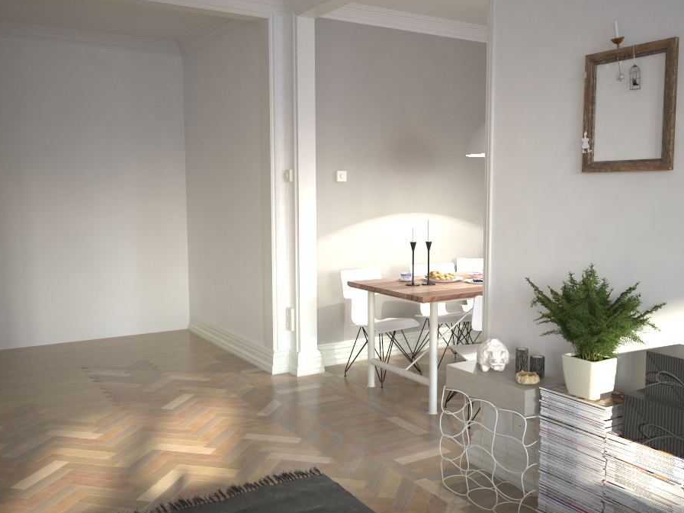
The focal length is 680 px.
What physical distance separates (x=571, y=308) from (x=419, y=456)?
1.38 metres

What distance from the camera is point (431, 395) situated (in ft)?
13.6

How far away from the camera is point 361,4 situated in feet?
16.9

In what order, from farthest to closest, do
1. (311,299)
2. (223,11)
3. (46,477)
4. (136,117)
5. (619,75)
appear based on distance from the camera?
(136,117)
(311,299)
(223,11)
(46,477)
(619,75)

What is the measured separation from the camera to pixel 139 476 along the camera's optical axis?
10.8ft

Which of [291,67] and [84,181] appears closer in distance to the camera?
[291,67]

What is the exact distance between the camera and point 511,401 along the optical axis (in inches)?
108

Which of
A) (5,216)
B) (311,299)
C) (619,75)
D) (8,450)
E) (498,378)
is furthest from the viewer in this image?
(5,216)

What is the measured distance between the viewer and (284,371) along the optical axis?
16.8 ft

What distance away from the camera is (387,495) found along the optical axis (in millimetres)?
3054

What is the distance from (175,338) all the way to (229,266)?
3.49 feet

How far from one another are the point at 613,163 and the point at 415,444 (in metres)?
1.86

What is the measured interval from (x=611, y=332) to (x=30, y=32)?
5.43 m

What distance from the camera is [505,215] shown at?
3154 mm

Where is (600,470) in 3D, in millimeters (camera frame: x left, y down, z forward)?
(-945, 783, 2450)

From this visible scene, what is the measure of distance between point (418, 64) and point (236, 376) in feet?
9.57

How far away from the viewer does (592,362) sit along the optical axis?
2.47 m

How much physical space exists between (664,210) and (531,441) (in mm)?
1239

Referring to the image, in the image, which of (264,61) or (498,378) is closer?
(498,378)

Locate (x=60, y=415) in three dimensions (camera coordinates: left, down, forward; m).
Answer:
(1.74, 0.98, 4.21)

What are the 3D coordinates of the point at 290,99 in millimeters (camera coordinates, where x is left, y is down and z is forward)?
(373, -1148, 4957)

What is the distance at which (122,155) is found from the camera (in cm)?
636

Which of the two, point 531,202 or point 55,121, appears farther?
point 55,121
